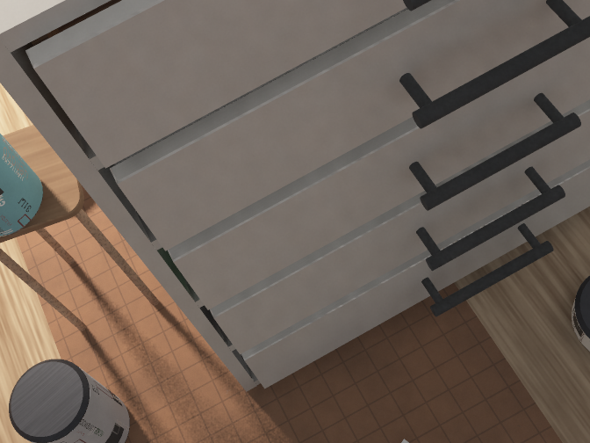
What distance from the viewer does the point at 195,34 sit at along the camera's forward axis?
398 mm

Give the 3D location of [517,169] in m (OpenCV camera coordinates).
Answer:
(0.179, -0.042, 0.682)

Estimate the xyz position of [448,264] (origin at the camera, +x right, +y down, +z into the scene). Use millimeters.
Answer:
(139, 39, 771)

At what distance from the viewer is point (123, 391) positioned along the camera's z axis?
0.837 meters

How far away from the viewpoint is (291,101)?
18.60 inches

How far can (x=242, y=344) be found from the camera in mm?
697

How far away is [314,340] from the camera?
76.3 cm

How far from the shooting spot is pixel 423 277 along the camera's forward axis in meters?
0.768

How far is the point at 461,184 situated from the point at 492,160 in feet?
0.090

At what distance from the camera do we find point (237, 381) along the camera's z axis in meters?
0.821

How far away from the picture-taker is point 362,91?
1.632ft

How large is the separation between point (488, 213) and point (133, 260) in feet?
1.269

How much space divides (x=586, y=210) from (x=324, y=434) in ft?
1.111

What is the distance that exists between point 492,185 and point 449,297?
123 mm

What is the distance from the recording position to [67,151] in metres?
0.436

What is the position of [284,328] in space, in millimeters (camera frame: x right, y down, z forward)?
(-8, 90, 711)

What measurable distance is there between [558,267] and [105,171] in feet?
1.614
